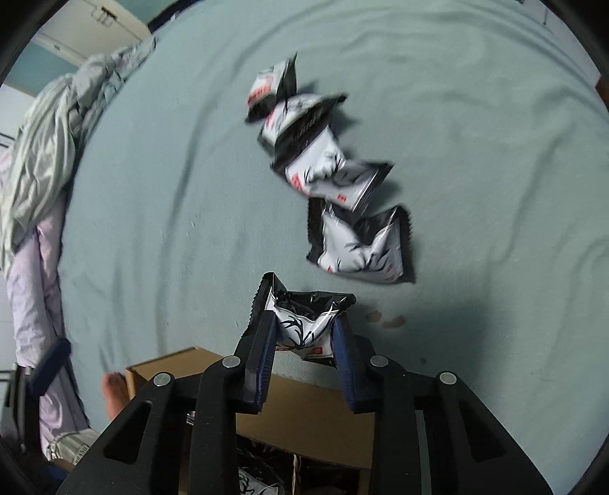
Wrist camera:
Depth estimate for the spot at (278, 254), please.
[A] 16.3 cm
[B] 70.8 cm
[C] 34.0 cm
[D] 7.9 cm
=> A
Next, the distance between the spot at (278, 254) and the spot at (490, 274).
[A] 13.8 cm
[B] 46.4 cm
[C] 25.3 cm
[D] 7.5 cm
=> A
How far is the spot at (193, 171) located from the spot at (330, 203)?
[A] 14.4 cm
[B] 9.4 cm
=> A
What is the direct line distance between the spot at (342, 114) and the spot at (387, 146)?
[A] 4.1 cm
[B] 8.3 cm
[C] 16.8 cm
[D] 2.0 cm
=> A
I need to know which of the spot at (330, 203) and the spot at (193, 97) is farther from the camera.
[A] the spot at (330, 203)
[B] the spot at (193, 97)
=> B
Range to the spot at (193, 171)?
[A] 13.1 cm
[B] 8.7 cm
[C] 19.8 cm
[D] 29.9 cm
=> C
